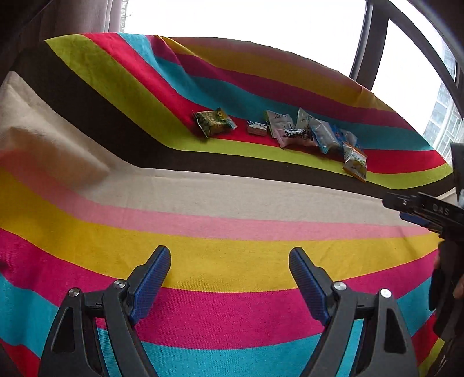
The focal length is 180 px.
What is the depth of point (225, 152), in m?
0.230
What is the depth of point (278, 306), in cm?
11.0
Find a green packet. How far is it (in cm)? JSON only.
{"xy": [213, 122], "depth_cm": 25.6}
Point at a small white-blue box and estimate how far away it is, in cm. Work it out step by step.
Position in the image: (257, 128)
Edge pixels: (247, 126), (267, 130)
Size in pixels = √((267 - 247)² + (130 - 126)²) = 20 px
True size ≈ 3.3 cm
Depth = focal length × true size / size in pixels = 180 × 3.3 / 20 = 29.7 cm
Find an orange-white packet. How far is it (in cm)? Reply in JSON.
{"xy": [355, 161], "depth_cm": 25.4}
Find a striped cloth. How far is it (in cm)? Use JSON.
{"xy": [202, 255], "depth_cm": 13.0}
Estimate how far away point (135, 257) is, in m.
0.118
